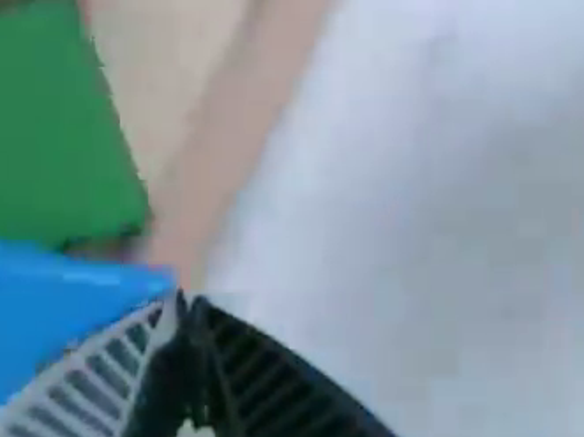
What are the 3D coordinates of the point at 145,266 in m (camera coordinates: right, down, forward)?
(-0.022, 0.007, 0.121)

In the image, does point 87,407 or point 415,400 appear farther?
point 415,400

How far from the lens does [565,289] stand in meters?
0.134

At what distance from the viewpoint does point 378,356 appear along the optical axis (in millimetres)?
133

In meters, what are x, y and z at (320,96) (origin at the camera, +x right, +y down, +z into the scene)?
(0.004, -0.019, 0.126)

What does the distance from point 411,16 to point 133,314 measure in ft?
0.205

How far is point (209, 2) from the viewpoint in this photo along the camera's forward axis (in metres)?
0.121

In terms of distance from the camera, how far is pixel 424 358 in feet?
0.439

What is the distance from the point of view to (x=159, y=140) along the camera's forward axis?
4.85 inches

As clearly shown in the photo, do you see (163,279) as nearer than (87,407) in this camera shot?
No

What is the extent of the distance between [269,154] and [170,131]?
1.6 cm

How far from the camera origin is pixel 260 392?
10.6 centimetres

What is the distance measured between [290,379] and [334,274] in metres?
0.028

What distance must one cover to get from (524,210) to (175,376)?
61 millimetres

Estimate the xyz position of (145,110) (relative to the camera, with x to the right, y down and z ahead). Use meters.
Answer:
(-0.023, -0.017, 0.123)

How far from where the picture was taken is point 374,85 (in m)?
0.126

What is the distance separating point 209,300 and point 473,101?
5.2 centimetres

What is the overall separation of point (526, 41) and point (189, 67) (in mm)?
53

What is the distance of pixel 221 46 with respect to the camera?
122 millimetres

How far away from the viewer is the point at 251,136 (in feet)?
0.395

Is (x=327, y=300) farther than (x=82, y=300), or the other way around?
(x=327, y=300)
